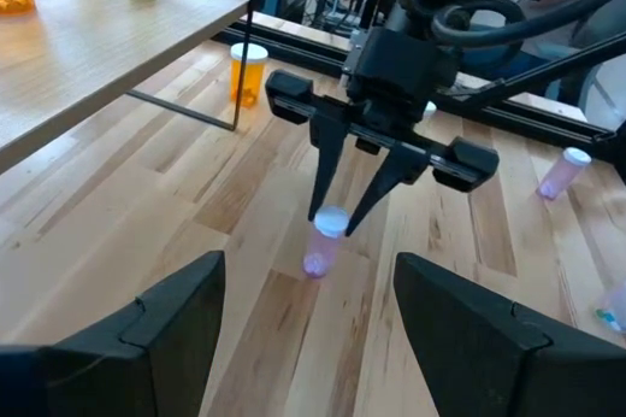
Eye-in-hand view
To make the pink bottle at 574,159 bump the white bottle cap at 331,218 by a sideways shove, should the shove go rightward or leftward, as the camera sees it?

leftward

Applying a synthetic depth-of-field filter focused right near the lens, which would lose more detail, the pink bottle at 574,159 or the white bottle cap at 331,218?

the pink bottle

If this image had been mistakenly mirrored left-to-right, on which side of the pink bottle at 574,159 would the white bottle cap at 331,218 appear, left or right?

right

